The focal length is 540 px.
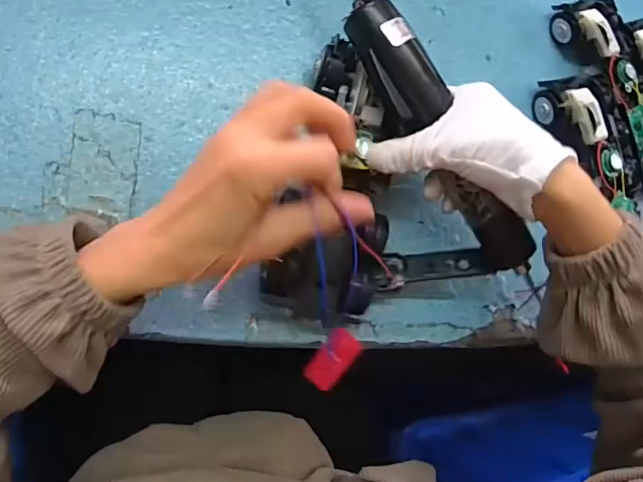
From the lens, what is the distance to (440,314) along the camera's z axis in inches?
15.51

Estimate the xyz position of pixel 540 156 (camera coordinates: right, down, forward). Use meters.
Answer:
(0.123, -0.047, 0.280)

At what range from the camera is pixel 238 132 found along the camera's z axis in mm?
259

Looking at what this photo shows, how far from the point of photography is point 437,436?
729 mm

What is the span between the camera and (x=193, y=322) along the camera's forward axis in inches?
13.56

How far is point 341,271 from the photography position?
0.347m

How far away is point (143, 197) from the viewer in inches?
13.32

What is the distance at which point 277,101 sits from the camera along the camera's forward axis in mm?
265

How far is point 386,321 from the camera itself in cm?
38.2

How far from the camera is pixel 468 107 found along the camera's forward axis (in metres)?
0.312

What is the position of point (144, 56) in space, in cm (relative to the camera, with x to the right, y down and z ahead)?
(-12.5, -12.7, 34.3)

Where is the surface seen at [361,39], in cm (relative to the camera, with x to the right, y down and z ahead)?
(2.5, -12.8, 32.1)
